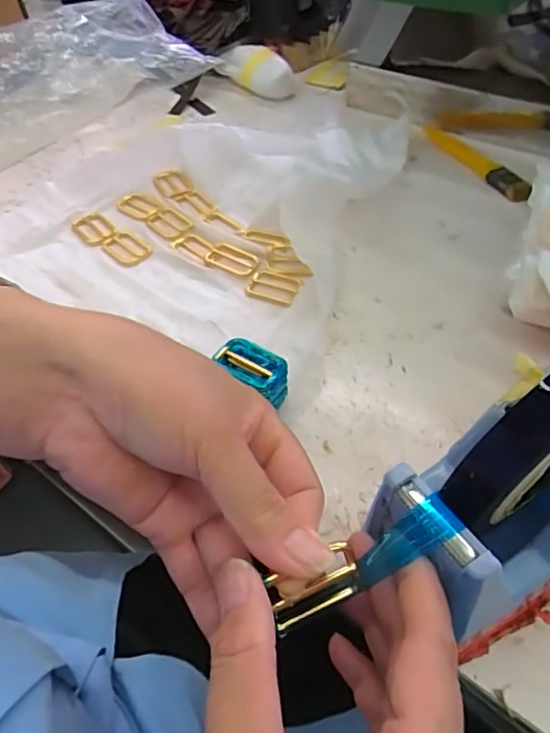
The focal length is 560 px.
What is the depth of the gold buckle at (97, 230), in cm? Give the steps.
Edges: (82, 216), (105, 242)
True size parallel to the image plane ≈ 3.3 cm
Size in pixels = sqrt((105 - 82)^2 + (242 - 216)^2) = 35 px
Depth = focal length * true size / size in pixels = 560 * 3.3 / 35 = 52.8 cm
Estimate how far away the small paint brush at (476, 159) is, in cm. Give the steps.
Edges: (422, 127), (528, 198)
True size parallel to the image plane ≈ 12.5 cm
Size in pixels = sqrt((528 - 422)^2 + (198 - 127)^2) = 128 px
Depth = focal length * true size / size in pixels = 560 * 12.5 / 128 = 54.7 cm
